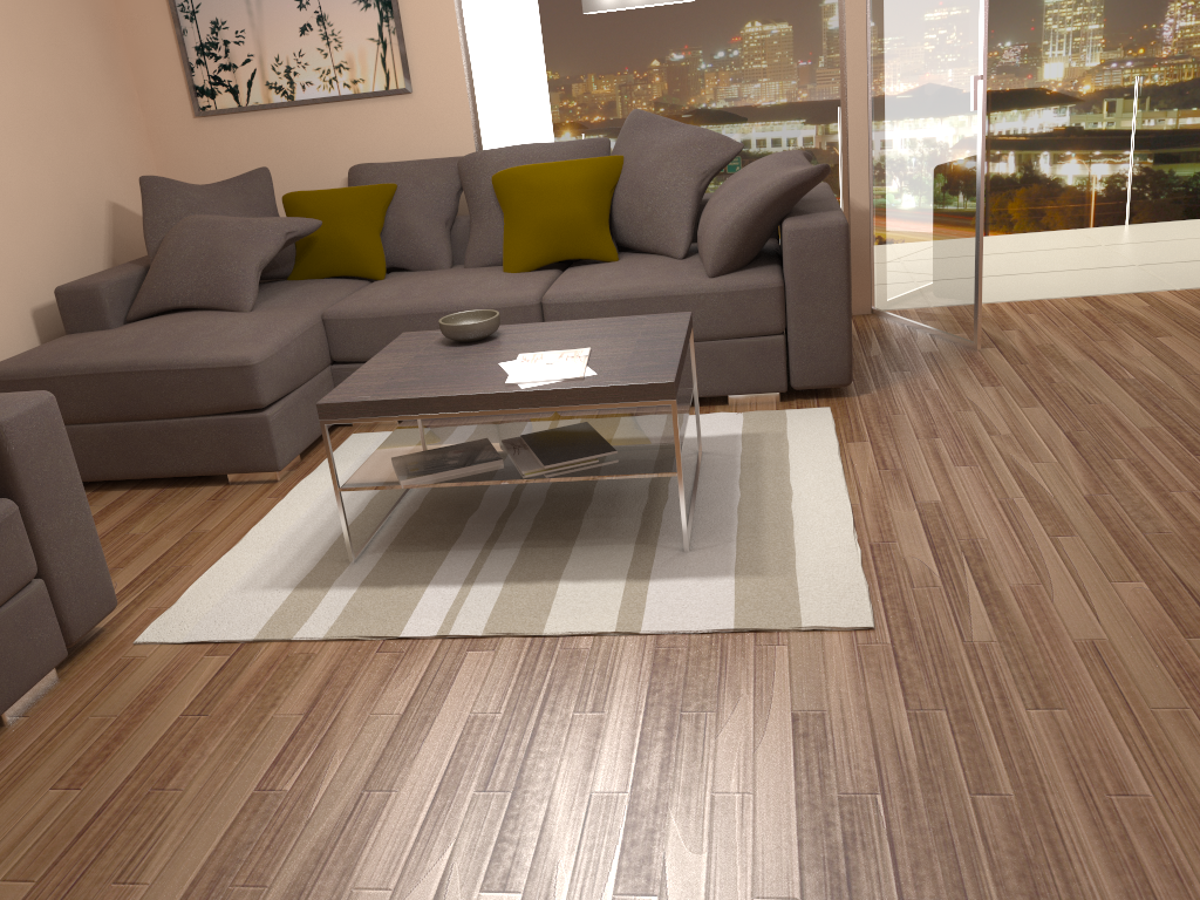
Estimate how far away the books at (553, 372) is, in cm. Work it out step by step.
Edge pixels: (506, 375), (596, 374)
True size ≈ 28.3 cm
Apparent size = √((596 − 506)² + (375 − 374)²) = 90 px
Focal length ≈ 1040 px
Distance = focal length × true size / apparent size = 1040 × 28.3 / 90 = 327.0 cm
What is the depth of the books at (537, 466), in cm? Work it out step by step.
Edge pixels: (503, 442), (598, 464)
True size ≈ 32.0 cm
Apparent size = √((598 − 503)² + (464 − 442)²) = 98 px
Distance = focal length × true size / apparent size = 1040 × 32.0 / 98 = 339.6 cm
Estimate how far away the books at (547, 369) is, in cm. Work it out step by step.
Edge pixels: (499, 364), (589, 354)
True size ≈ 28.9 cm
Apparent size = √((589 − 499)² + (364 − 354)²) = 91 px
Distance = focal length × true size / apparent size = 1040 × 28.9 / 91 = 330.3 cm
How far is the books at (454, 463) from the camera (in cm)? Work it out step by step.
Edge pixels: (395, 473), (498, 453)
True size ≈ 34.7 cm
Apparent size = √((498 − 395)² + (473 − 453)²) = 105 px
Distance = focal length × true size / apparent size = 1040 × 34.7 / 105 = 343.7 cm
